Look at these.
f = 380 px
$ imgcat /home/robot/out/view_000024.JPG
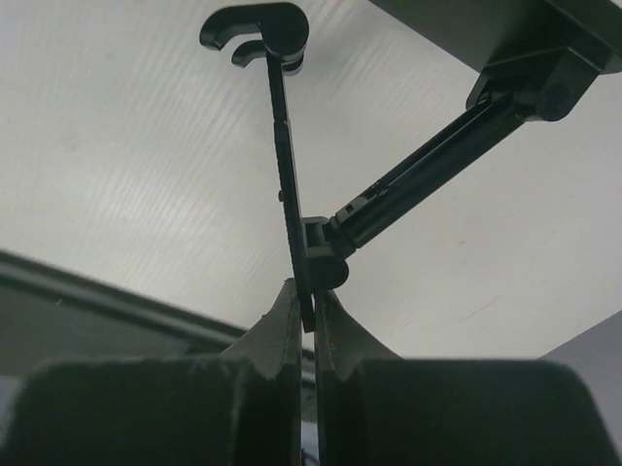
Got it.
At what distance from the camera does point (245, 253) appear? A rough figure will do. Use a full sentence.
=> By my estimate, point (245, 253) is 29 cm from the camera.
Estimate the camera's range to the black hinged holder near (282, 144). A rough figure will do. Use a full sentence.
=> The estimated depth of the black hinged holder near (282, 144) from the camera is 11 cm.
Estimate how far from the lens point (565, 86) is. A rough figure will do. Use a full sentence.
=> The depth of point (565, 86) is 12 cm.
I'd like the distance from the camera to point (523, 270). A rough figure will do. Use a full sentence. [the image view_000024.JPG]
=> Point (523, 270) is at a depth of 33 cm.
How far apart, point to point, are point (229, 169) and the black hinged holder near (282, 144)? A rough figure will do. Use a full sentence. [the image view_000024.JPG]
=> Between point (229, 169) and the black hinged holder near (282, 144), the distance is 14 cm.
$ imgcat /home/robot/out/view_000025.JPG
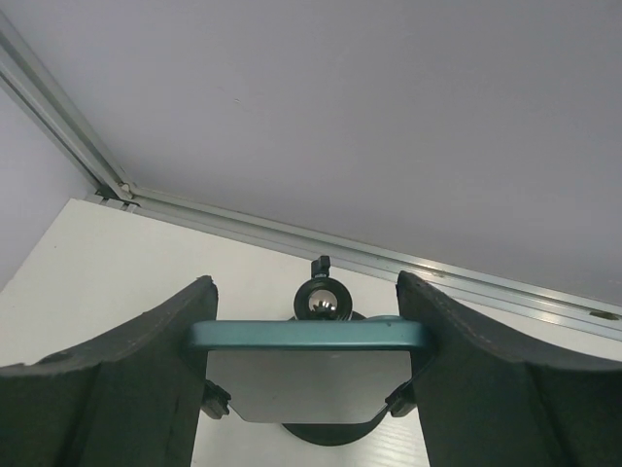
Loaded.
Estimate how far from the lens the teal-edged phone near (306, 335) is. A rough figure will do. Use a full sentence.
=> The z-distance from the camera to the teal-edged phone near (306, 335) is 10 cm.
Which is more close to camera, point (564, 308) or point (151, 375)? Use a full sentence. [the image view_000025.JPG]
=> Measured from the camera, the closer of point (564, 308) and point (151, 375) is point (151, 375).
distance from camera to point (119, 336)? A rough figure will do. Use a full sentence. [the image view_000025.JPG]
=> The distance from the camera to point (119, 336) is 9 cm.
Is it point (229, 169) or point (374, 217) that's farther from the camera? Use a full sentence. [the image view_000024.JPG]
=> Between point (229, 169) and point (374, 217), the object deeper in the scene is point (229, 169).
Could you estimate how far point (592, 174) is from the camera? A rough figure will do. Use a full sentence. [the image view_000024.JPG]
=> From where the picture was taken, point (592, 174) is about 27 cm away.
